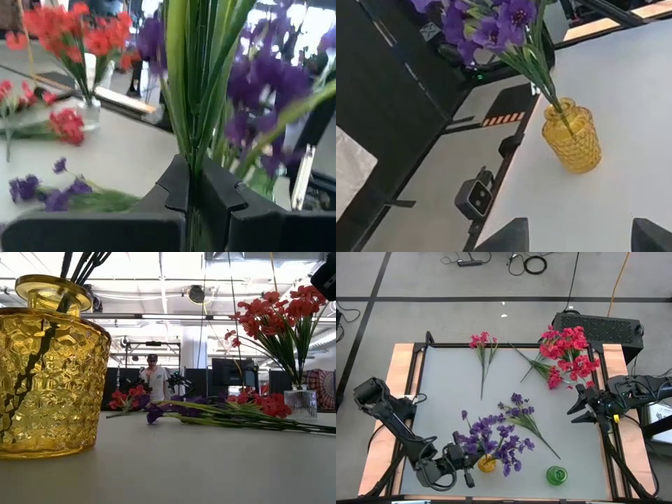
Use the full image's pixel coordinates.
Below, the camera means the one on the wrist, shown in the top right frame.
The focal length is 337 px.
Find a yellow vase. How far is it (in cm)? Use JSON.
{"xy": [572, 138], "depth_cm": 46.9}
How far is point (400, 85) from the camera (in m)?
2.513
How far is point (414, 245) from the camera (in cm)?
193.8
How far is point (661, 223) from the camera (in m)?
0.386
